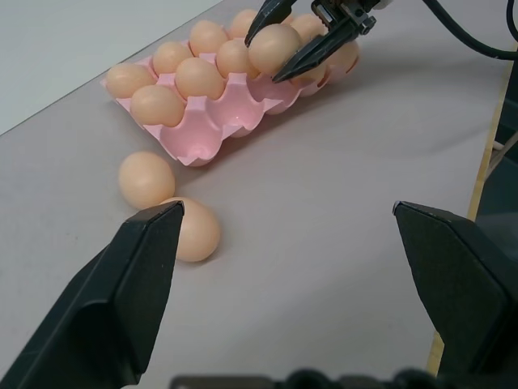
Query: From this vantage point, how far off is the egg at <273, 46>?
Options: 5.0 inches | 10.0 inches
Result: 10.0 inches
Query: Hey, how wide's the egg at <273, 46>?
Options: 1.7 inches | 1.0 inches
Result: 1.7 inches
